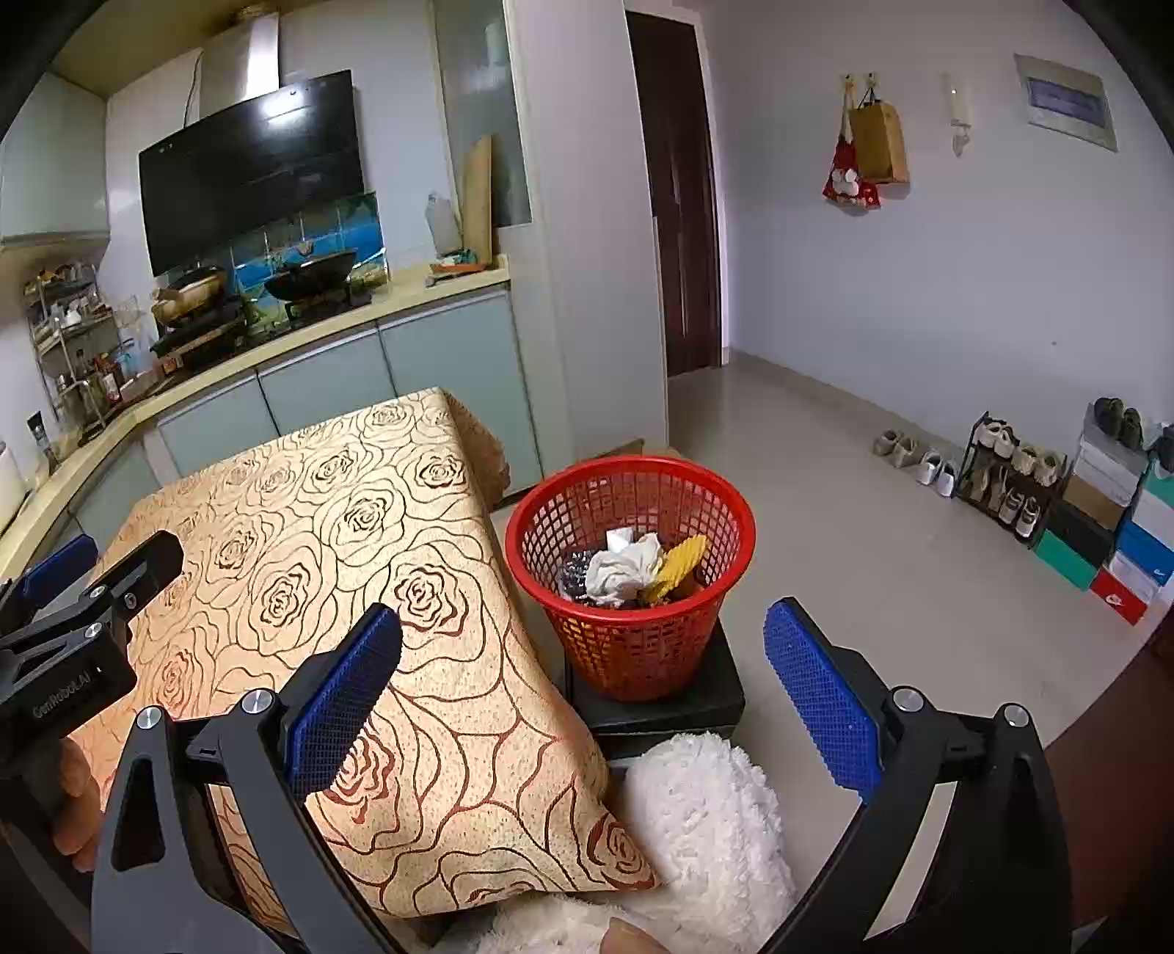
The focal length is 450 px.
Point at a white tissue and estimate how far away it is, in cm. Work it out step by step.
Pixel: (617, 577)
Edge pixels: (586, 588), (662, 560)
Apparent span = √((662 - 586)² + (588 - 560)²) = 81 px
True span ≈ 7.0 cm
Depth = focal length × true span / apparent span = 450 × 7.0 / 81 = 38.9 cm
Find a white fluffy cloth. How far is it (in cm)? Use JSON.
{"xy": [698, 806], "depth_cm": 26.1}
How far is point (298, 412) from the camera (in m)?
1.039
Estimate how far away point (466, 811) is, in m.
0.180
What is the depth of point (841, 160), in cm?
123.1
